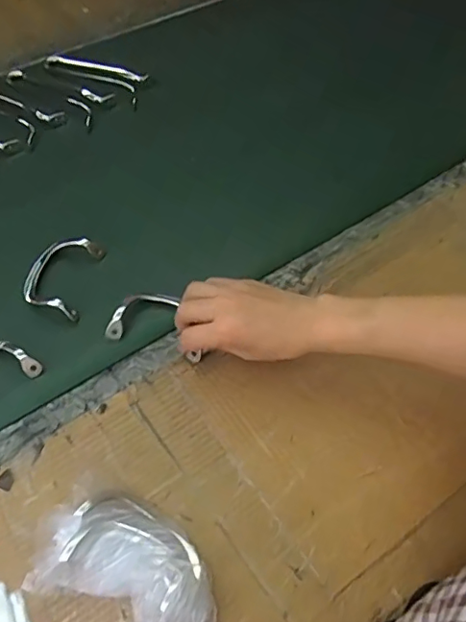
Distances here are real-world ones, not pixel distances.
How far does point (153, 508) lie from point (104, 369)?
147mm

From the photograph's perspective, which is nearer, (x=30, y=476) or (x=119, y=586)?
(x=119, y=586)

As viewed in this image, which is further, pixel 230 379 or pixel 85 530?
pixel 230 379

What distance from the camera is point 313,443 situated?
0.513 m

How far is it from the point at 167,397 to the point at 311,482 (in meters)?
0.156

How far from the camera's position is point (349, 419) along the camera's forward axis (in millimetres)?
532

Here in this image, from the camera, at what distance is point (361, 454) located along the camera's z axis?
51.4 centimetres

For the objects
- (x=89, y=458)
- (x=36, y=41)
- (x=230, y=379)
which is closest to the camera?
(x=89, y=458)

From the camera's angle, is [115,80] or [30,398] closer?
[30,398]

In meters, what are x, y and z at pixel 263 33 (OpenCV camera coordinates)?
(0.063, -0.579, 1.133)

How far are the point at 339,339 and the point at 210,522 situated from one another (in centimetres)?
19.6

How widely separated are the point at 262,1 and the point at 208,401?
2.889 feet

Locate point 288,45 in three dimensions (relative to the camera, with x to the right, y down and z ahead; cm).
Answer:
(11.6, -55.8, 114.6)

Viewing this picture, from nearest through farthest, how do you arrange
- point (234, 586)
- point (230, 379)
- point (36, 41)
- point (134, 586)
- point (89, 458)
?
point (134, 586) < point (234, 586) < point (89, 458) < point (230, 379) < point (36, 41)

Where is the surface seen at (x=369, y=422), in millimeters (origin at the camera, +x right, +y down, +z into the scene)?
(133, 110, 534)

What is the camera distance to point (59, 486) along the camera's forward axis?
1.542 feet

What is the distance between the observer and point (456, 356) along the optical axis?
45.0 cm

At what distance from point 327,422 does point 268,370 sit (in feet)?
0.247

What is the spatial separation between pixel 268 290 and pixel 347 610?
275 millimetres

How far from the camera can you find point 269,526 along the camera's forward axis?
1.538 feet

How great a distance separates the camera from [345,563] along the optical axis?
458 mm

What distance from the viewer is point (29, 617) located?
0.412 m

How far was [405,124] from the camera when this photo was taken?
1222 mm
